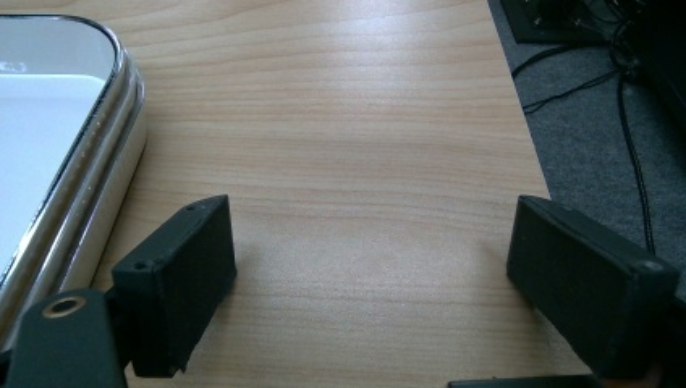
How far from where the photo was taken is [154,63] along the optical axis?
0.149m

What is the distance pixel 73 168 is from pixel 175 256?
4.7cm

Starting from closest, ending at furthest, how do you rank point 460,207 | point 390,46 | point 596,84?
point 460,207, point 390,46, point 596,84

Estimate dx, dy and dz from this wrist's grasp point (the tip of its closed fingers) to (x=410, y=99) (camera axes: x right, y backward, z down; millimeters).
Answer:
(18, -25, -43)

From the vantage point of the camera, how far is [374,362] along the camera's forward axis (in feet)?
0.292

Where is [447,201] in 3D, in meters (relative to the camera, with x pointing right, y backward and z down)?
(0.034, -0.113, 0.002)

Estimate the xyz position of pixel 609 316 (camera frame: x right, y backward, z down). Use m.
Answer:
(0.046, -0.060, 0.021)

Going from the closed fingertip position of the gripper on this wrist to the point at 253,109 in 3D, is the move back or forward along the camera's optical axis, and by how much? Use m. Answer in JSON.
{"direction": "forward", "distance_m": 0.023}

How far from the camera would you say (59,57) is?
129 mm

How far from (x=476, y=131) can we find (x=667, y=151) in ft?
4.210

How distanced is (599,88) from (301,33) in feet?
4.470

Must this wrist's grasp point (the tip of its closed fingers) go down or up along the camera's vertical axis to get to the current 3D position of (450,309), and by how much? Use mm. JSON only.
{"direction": "down", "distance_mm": 25}

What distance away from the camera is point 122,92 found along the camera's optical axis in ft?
0.336

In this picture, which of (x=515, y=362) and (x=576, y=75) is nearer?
(x=515, y=362)

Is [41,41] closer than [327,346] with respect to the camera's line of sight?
No

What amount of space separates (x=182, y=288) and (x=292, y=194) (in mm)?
55

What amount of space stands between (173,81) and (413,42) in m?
0.103

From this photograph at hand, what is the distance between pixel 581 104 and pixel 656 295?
4.362 feet

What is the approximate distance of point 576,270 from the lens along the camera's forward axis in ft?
0.218

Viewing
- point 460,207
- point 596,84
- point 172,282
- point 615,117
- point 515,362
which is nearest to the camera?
point 172,282

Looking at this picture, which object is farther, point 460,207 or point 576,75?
point 576,75

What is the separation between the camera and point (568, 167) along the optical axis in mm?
1001

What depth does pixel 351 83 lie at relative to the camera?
5.60 inches

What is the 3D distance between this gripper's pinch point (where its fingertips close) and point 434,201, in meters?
0.021

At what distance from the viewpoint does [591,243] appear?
2.51 inches

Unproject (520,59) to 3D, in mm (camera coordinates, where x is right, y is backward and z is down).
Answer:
(633, -1245, -480)

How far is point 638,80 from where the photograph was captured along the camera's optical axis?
46.21 inches
